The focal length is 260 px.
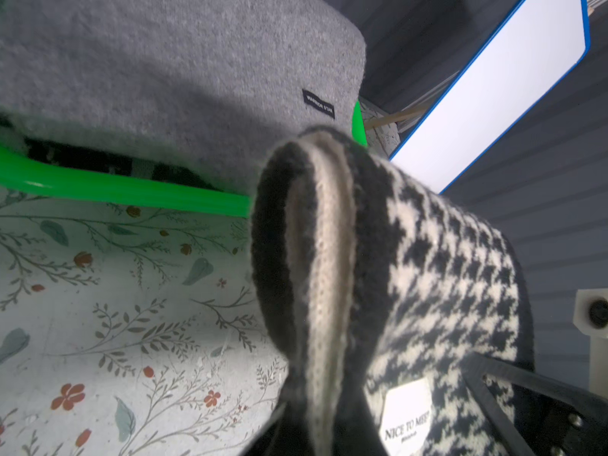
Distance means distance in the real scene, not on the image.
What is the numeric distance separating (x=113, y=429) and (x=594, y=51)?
871 millimetres

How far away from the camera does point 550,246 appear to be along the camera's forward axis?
0.48m

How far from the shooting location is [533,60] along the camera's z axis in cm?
32.2

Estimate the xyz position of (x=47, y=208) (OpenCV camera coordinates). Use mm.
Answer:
(-201, -15, 217)

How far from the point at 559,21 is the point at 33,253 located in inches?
22.80

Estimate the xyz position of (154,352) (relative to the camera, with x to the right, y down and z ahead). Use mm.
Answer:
(-128, 102, 233)

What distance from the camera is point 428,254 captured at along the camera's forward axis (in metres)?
0.10

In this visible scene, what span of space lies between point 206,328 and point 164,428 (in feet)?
0.25

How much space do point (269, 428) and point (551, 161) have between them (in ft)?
2.27

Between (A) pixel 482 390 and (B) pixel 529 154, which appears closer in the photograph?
(A) pixel 482 390

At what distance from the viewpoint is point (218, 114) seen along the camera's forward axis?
0.20 meters

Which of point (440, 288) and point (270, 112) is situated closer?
point (440, 288)

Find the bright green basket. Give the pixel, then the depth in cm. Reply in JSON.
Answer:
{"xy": [115, 189], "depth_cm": 16.4}

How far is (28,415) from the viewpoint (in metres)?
0.18

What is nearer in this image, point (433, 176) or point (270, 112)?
point (270, 112)

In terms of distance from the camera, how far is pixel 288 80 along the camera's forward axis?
262 millimetres

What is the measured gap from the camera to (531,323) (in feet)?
0.59

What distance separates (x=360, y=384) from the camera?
67 mm
